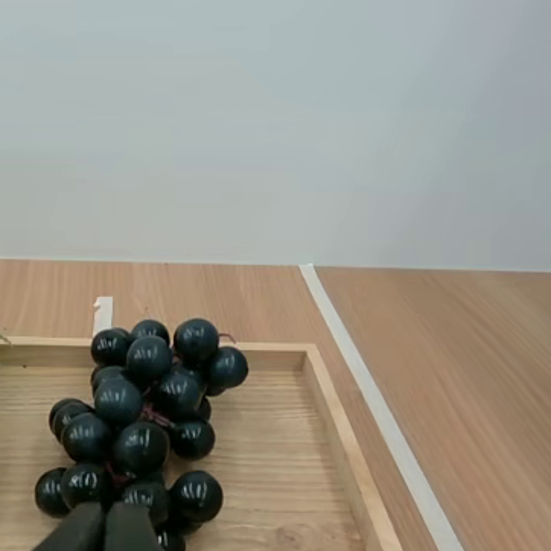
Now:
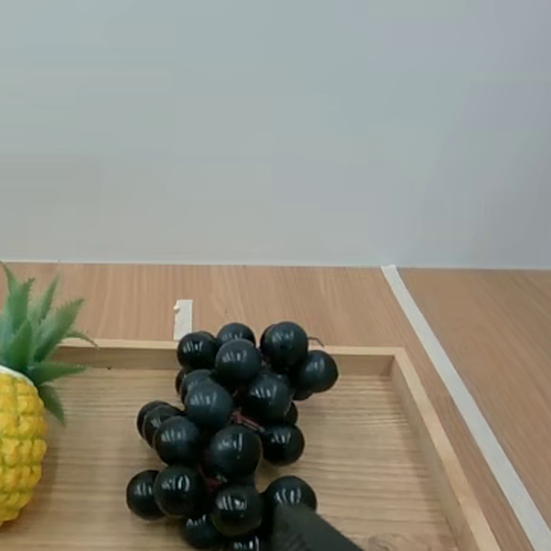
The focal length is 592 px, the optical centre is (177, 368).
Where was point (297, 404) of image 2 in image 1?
[210, 399]
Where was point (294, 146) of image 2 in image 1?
[213, 146]
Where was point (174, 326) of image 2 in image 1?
[93, 323]
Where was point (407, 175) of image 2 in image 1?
[321, 177]
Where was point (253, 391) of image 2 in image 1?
[164, 388]
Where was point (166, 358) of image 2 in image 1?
[83, 355]
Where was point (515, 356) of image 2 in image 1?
[420, 352]
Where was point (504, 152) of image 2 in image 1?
[411, 157]
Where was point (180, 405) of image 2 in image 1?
[91, 402]
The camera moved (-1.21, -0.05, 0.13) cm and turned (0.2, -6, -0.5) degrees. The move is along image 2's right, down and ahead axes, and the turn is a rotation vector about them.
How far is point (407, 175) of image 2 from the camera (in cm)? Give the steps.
In image 1: (321, 177)
Lens distortion: small
Without the rotation = (321, 177) rotated by (-0.2, 6, 0.5) degrees = (390, 175)
Disparity in x = 390 - 407 = -17 px
Pixels from centre = 390 - 177 = 213 px
Depth = (focal length × move right - pixels from centre × move ahead) / disparity = (592 × (-1.21) - 213 × 0.13) / (-17) = (-716.32 - 27.69) / (-17) = -744.01 / (-17) = 43.8 cm
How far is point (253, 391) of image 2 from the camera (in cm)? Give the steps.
In image 1: (164, 388)
Lens distortion: small
Without the rotation = (164, 388) rotated by (-0.2, 6, 0.5) degrees = (226, 390)
Disparity in x = 226 - 253 = -27 px
Pixels from centre = 226 - 177 = 49 px
Depth = (focal length × move right - pixels from centre × move ahead) / disparity = (592 × (-1.21) - 49 × 0.13) / (-27) = (-716.32 - 6.37) / (-27) = -722.69 / (-27) = 26.8 cm
